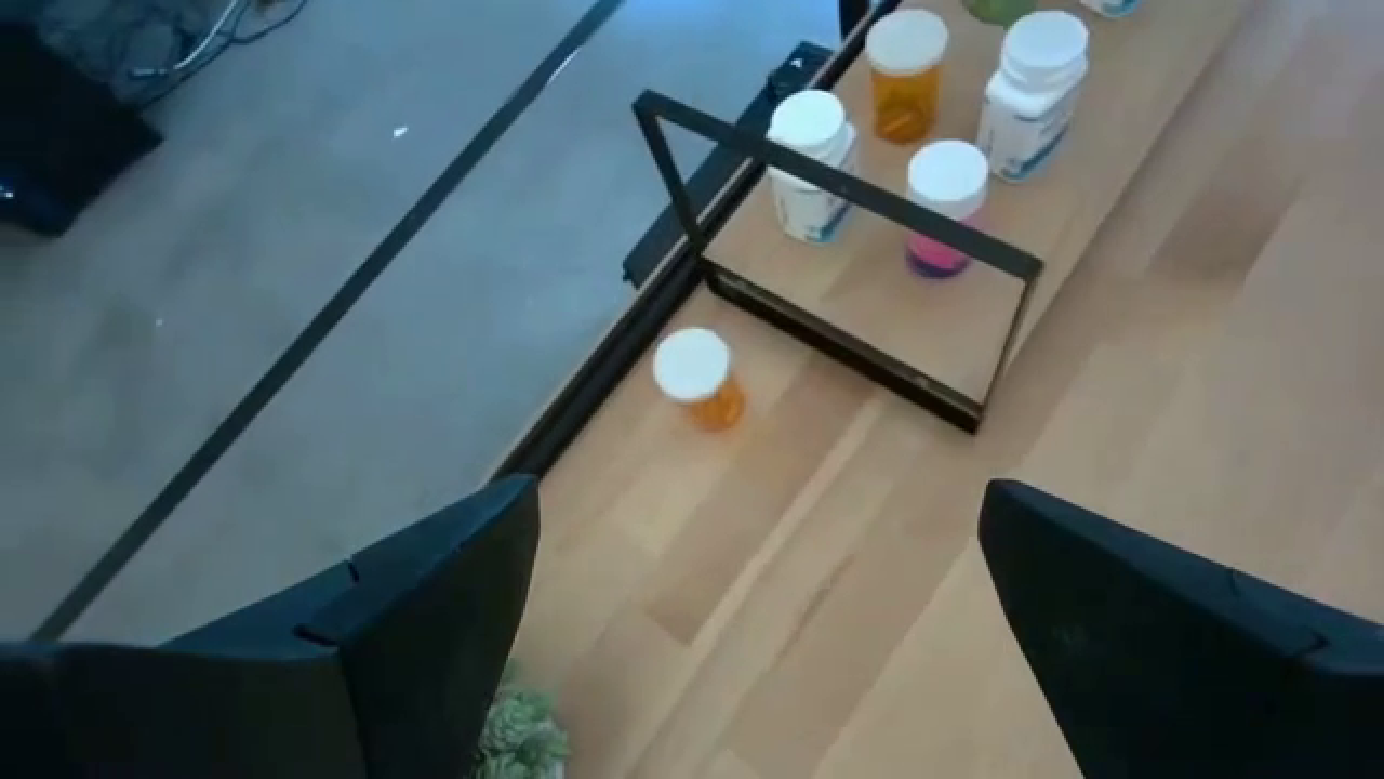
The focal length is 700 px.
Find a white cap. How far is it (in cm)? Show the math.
Position in the image: (695, 353)
Edge pixels: (654, 365), (729, 365)
Apparent size = 729 − 654 = 75 px
Real size ≈ 4.4 cm
Depth = focal length × real size ÷ apparent size = 700 × 4.4 ÷ 75 = 41.1 cm
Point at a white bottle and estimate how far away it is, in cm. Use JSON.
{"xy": [1034, 83], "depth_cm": 36.0}
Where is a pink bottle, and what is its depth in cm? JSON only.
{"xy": [948, 169], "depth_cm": 34.5}
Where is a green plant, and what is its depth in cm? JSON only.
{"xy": [522, 736], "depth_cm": 31.3}
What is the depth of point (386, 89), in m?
2.051
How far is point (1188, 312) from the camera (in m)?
0.412
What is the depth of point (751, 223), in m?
0.455
